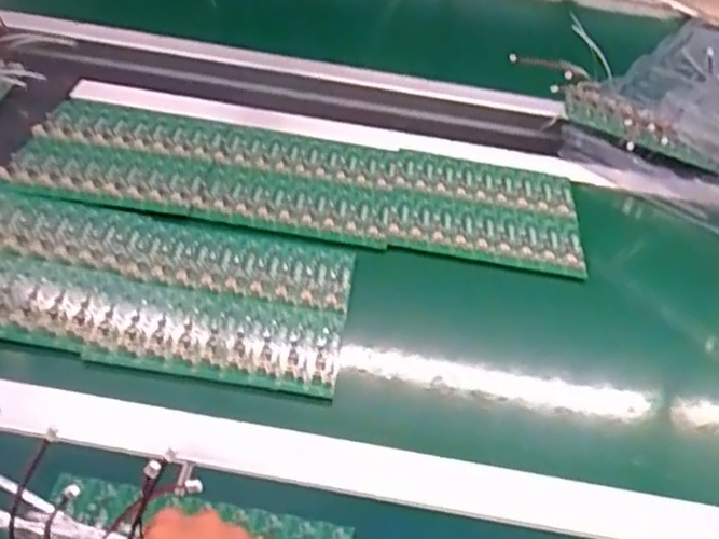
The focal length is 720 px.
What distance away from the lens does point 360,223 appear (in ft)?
2.333

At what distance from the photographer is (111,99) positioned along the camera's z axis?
833 mm

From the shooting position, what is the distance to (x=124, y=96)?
2.753 ft

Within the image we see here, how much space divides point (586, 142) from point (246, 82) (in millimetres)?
426

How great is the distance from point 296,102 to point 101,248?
38.2cm

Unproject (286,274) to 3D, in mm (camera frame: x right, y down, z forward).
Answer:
(-65, 4, 646)

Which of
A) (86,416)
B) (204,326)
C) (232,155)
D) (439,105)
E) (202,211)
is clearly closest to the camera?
(86,416)

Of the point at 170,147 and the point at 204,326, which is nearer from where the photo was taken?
the point at 204,326

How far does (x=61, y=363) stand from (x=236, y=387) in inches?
5.30

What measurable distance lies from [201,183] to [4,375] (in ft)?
0.858

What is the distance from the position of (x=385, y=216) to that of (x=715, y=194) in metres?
0.385

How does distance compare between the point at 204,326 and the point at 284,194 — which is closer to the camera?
the point at 204,326

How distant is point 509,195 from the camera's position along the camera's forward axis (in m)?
0.776

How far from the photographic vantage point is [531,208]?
0.764 meters

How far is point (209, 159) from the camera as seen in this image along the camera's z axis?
0.753 meters

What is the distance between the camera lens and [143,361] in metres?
0.558

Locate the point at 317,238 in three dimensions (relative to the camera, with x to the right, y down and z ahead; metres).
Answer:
(-0.040, -0.029, 0.687)

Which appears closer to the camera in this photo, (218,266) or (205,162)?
(218,266)

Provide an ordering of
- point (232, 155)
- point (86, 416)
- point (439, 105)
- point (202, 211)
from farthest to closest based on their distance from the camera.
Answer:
1. point (439, 105)
2. point (232, 155)
3. point (202, 211)
4. point (86, 416)

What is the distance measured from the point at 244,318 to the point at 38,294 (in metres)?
0.167

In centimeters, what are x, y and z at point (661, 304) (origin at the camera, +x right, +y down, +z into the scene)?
(33.3, 3.9, 80.5)

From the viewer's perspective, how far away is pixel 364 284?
0.741 metres

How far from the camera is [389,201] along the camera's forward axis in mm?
741
